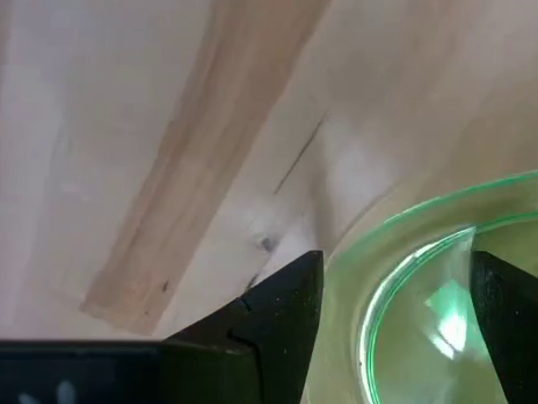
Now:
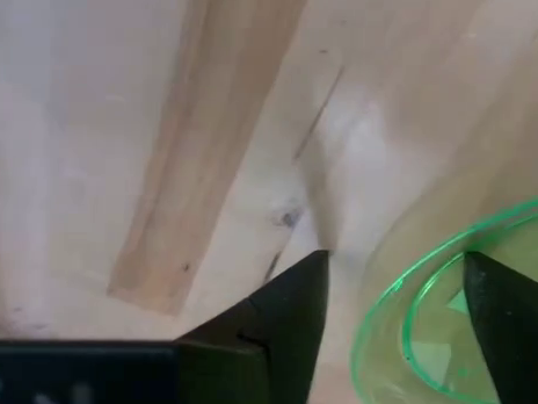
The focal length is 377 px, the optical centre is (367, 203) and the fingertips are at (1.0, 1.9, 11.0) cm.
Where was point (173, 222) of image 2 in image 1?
[159, 239]
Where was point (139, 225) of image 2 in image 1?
[126, 240]
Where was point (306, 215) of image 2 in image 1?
[285, 240]
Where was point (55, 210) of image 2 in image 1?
[43, 223]
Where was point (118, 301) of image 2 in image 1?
[90, 318]
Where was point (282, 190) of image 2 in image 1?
[264, 216]
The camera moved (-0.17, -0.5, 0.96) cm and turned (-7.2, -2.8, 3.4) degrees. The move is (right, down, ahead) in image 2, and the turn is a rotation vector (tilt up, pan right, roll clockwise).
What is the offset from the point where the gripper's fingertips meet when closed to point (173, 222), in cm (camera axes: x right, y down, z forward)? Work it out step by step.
Match in image 1: (159, 239)
Lens distortion: small
With the camera's turn undone = (159, 239) rotated by (7.2, 2.8, -3.4) degrees = (185, 203)
Disparity in y = 203 - 222 = -19 px
Pixels from centre = 203 - 203 = 0 px
Depth = (focal length * move down - pixels from centre * move ahead) / disparity = (377 * (-0.5) - 0 * 0.96) / (-19) = (-188.5 - 0) / (-19) = -188.5 / (-19) = 9.9 cm
Right of the camera = (x - centre x) * depth / focal length = (173 - 367) * 9.9 / 377 = -5.1 cm
Down from the camera = (y - centre y) * depth / focal length = (222 - 203) * 9.9 / 377 = 0.5 cm
Offset = (right, down, depth) - fingertips = (-5.1, 0.5, 9.9) - (1.0, 1.9, 11.0) = (-6.1, -1.4, -1.1) cm
Between the fingers? no
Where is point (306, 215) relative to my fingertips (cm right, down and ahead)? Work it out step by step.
Match in image 1: (285, 240)
Lens distortion: small
With the camera's turn undone = (285, 240) rotated by (7.2, 2.8, -3.4) degrees = (305, 197)
Disparity in y = 197 - 215 = -18 px
Pixels from centre = 197 - 203 = -6 px
Depth = (focal length * move down - pixels from centre * move ahead) / disparity = (377 * (-0.5) - (-6) * 0.96) / (-18) = (-188.5 - (-5.76)) / (-18) = -182.74 / (-18) = 10.2 cm
Right of the camera = (x - centre x) * depth / focal length = (306 - 367) * 10.2 / 377 = -1.7 cm
Down from the camera = (y - centre y) * depth / focal length = (215 - 203) * 10.2 / 377 = 0.3 cm
Offset = (right, down, depth) - fingertips = (-1.7, 0.3, 10.2) - (1.0, 1.9, 11.0) = (-2.7, -1.6, -0.8) cm
Between the fingers? maybe
